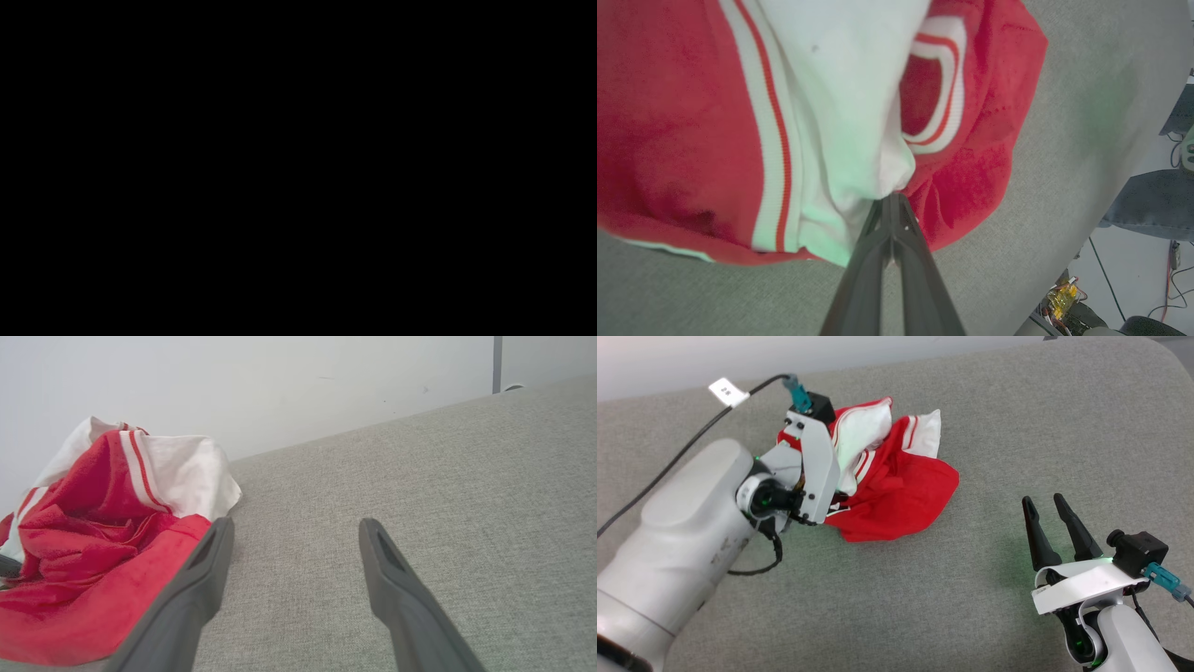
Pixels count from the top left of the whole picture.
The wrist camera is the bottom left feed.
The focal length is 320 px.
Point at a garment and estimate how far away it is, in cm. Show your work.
Pixel: (93, 548)
Edge pixels: (0, 656), (180, 436)
Size in pixels = sqrt((180 - 0)**2 + (656 - 436)**2) = 284 px
True size ~ 18.7 cm
Distance from the camera = focal length * true size / size in pixels = 320 * 18.7 / 284 = 21.1 cm
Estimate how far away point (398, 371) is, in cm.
49.4
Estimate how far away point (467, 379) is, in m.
0.49
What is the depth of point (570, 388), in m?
0.31
